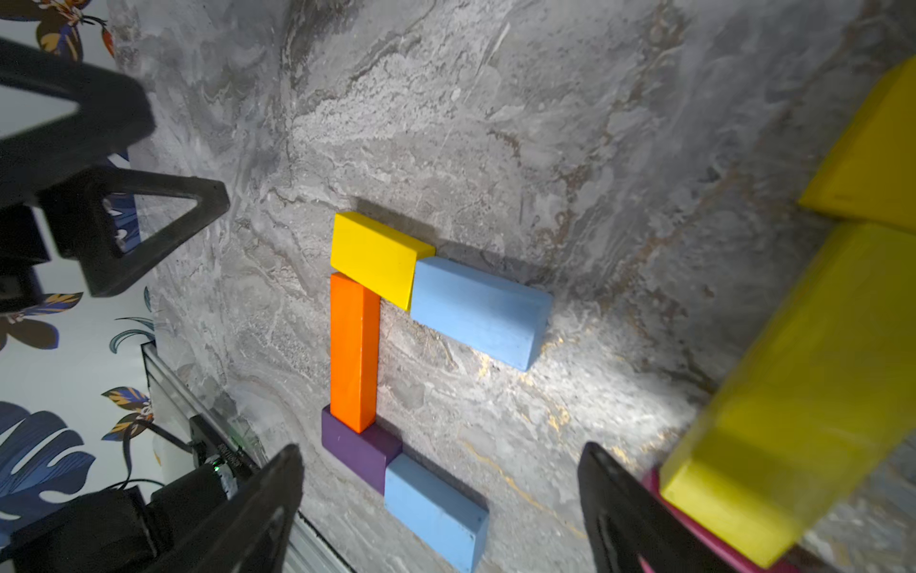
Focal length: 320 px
Please estimate the fingertips' distance from the purple block at pixel column 367, row 450. about 4.8 inches
Quick one: gripper-relative move to the yellow block at pixel column 377, row 255, all three components? left by 1.4 inches / up by 1.0 inches / forward by 3.5 inches
So how far away from us is the long orange block at pixel column 354, row 301 in this picture? about 7.2 inches
How far ahead, along the approach direction, is the teal block at pixel column 446, row 520 from the gripper fingers? about 1.4 inches
gripper to the long orange block at pixel column 354, row 301: go left or go right? left
Sideways and up-down adjustment to point the claw at the teal block at pixel column 446, row 520? right by 0.0 inches / down by 3.6 inches
